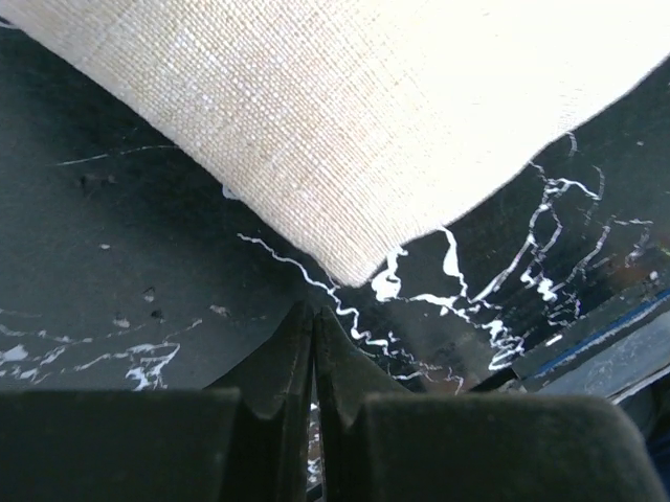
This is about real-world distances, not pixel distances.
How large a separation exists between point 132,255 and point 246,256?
0.100ft

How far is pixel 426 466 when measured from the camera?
30mm

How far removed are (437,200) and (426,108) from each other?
26 millimetres

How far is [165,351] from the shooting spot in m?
0.144

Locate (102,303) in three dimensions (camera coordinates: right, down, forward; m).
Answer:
(-0.062, 0.014, 0.117)

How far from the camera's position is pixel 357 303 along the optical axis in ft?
0.563

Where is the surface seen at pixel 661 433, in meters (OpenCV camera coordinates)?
(0.648, 0.363, 0.908)

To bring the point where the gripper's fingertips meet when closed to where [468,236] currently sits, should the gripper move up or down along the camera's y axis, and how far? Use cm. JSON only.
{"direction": "up", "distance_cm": 2.4}

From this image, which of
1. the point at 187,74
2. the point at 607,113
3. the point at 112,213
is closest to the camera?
the point at 187,74

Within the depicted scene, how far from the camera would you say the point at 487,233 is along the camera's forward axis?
0.174 metres

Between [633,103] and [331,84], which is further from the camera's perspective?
[633,103]

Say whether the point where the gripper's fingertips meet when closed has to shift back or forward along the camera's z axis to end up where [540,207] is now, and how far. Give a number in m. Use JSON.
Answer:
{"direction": "forward", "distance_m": 0.027}

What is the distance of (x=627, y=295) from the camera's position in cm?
31.2

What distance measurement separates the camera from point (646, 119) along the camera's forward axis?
0.532 feet

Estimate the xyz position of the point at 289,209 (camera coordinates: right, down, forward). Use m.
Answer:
(-0.010, -0.009, 0.102)

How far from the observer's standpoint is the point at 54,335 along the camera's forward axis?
0.118 m

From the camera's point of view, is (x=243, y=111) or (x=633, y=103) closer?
(x=243, y=111)

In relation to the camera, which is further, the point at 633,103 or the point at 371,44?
the point at 633,103

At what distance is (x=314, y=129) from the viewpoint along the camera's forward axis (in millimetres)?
92

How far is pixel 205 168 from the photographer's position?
0.095m

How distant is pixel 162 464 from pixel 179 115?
6.8cm

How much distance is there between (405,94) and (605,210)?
0.151m

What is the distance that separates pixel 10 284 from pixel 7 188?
0.028 m

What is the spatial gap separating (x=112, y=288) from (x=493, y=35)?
0.352 ft

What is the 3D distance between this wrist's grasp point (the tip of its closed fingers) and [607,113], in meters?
0.116

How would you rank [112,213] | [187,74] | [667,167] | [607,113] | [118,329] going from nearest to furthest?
[187,74] < [112,213] < [118,329] < [607,113] < [667,167]

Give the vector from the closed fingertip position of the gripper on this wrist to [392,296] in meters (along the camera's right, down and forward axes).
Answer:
(0.030, -0.001, 0.030)
